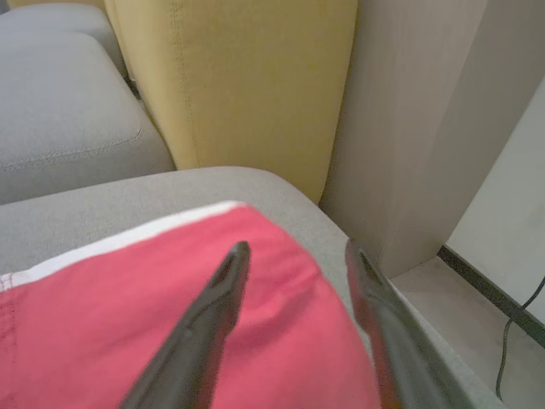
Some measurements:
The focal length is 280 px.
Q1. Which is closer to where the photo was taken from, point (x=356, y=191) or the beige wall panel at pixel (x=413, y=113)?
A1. The beige wall panel at pixel (x=413, y=113), it seems.

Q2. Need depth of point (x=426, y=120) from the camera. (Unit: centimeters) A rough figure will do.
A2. I'd estimate 42 cm.

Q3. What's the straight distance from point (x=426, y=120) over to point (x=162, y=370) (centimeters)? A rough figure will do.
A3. Approximately 47 cm.

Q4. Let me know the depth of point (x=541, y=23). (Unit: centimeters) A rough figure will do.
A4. I'd say 36 cm.

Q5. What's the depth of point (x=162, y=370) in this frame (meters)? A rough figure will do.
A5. About 0.06 m from the camera.

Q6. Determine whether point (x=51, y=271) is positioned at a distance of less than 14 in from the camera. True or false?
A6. True.

